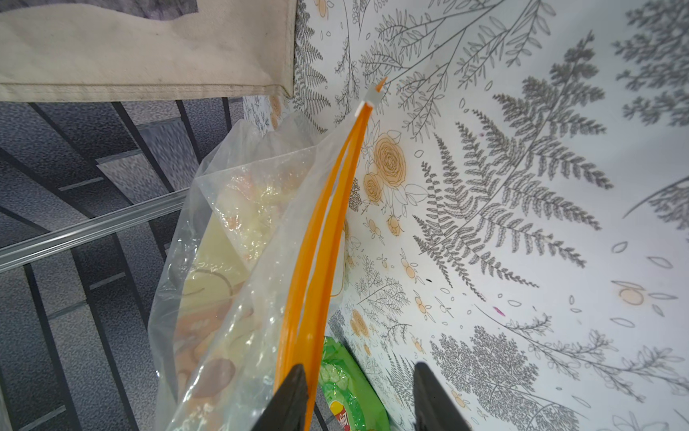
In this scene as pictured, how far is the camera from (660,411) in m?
0.11

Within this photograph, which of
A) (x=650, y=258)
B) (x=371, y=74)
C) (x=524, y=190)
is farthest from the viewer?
(x=371, y=74)

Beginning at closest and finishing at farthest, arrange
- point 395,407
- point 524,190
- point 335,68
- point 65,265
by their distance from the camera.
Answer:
1. point 524,190
2. point 335,68
3. point 395,407
4. point 65,265

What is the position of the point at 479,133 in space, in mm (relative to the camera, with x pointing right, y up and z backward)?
(74, 41, -145)

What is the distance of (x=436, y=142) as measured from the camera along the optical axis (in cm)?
17.2

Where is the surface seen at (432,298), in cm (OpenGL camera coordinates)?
(7.9, -6.9, -23.5)

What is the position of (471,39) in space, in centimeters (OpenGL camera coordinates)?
(6.3, 8.1, -13.3)

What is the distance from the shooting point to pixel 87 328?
2.113ft

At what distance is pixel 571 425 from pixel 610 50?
0.630 feet

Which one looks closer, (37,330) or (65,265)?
(37,330)

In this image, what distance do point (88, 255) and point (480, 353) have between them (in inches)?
35.19

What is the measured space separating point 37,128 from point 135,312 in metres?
0.42

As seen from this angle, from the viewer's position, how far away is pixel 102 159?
0.57 m

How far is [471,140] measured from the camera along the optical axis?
5.92 inches

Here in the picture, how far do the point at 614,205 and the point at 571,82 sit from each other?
1.96 inches

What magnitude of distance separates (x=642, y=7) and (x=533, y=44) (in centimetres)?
3.2

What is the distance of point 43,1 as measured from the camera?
182 mm

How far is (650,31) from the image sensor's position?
0.08m

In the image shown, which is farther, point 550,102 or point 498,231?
point 498,231

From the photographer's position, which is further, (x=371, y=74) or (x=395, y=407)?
(x=395, y=407)

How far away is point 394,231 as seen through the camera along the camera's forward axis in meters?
0.25

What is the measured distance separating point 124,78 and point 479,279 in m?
0.34

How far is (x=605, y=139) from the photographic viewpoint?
0.10 meters
